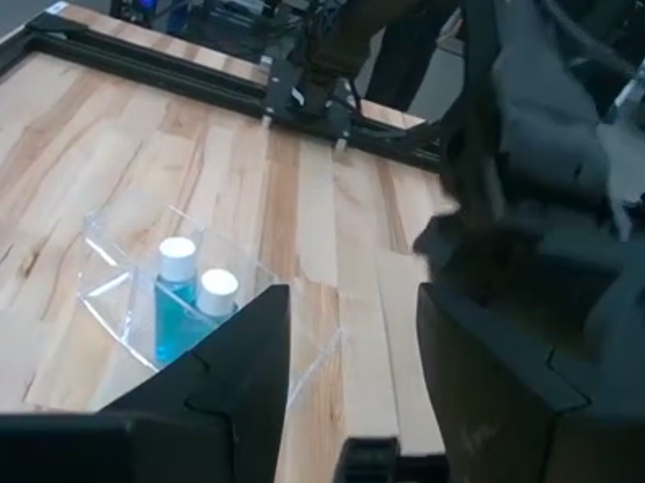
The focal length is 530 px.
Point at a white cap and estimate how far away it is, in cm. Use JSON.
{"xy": [219, 284], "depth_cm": 32.3}
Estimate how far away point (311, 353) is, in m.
0.432
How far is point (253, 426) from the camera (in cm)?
6.8
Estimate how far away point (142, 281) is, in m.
0.433
